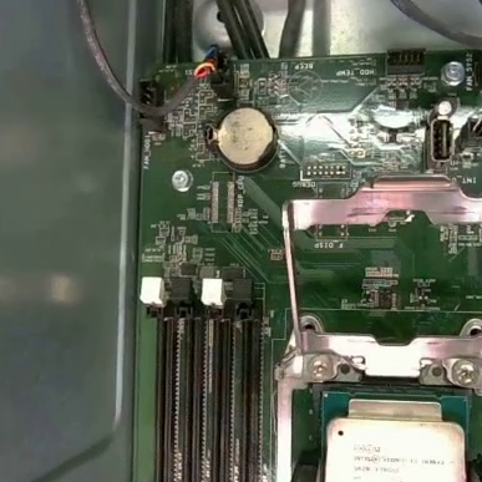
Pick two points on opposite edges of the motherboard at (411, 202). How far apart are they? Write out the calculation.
Actual size: about 13.6 cm
Opposite edges: (411, 51), (411, 478)
Size in the image = 478 - 51 = 427 px
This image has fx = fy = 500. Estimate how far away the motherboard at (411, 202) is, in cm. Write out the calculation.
Distance from the camera = focal length * actual size / size in the image = 500 * 13.6 / 427 = 15.9 cm
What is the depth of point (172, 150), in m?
0.177
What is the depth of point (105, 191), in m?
0.159
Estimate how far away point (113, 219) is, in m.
0.165
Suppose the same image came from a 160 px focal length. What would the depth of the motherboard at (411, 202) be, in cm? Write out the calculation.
Distance from the camera = focal length * actual size / size in the image = 160 * 13.6 / 427 = 5.1 cm
